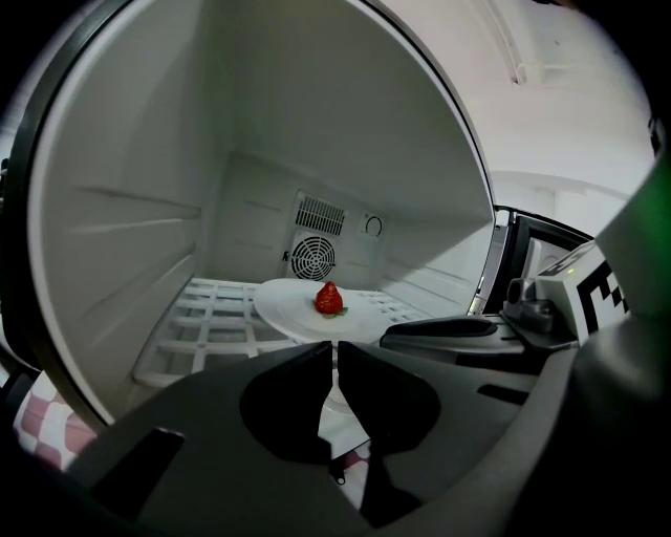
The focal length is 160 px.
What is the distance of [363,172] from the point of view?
18.6 cm

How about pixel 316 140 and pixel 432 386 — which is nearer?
pixel 432 386

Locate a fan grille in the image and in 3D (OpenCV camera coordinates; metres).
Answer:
(312, 257), at (-0.037, -0.016, 0.260)

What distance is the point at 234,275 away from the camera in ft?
0.696

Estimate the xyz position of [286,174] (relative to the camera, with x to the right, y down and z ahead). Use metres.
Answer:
(-0.072, -0.139, 0.211)

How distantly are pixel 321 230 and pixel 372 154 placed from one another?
149mm

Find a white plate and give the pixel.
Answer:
[305, 310]

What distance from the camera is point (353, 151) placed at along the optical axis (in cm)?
14.4

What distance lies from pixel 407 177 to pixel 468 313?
0.226 metres

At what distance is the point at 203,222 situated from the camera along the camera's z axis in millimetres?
162

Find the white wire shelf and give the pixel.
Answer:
(204, 320)

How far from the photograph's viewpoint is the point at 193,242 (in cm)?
14.4

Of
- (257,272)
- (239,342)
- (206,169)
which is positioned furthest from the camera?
(257,272)

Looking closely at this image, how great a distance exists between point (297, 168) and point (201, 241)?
0.167 meters

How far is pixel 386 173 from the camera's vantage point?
0.566ft

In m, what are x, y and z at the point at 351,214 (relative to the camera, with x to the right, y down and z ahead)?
(0.031, -0.100, 0.289)

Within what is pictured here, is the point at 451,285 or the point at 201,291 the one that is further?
the point at 451,285

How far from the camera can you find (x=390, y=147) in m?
0.122

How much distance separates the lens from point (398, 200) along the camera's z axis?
0.241 meters

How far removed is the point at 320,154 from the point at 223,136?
0.374 feet
